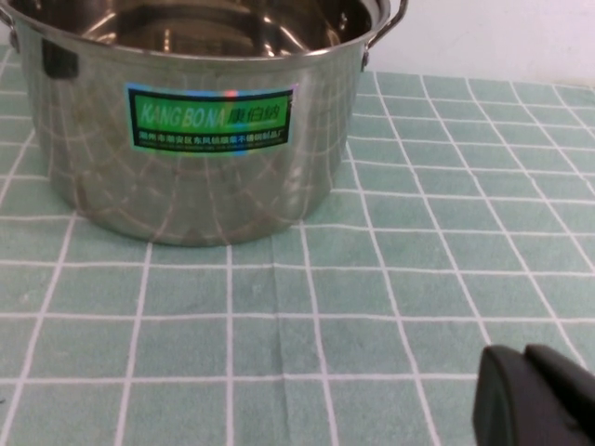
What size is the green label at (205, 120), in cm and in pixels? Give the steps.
Physical span ≈ 8.4 cm
Endpoints: (129, 118), (289, 123)
Apparent span = sqrt((289 - 129)^2 + (123 - 118)^2) = 160 px
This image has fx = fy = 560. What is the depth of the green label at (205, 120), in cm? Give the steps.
Distance = focal length * physical span / apparent span = 560 * 8.4 / 160 = 29.4 cm
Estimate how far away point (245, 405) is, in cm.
27.6
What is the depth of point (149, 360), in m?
0.289
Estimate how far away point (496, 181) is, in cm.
46.3
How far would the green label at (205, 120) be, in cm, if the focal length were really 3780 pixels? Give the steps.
Distance = focal length * physical span / apparent span = 3780 * 8.4 / 160 = 198.4 cm
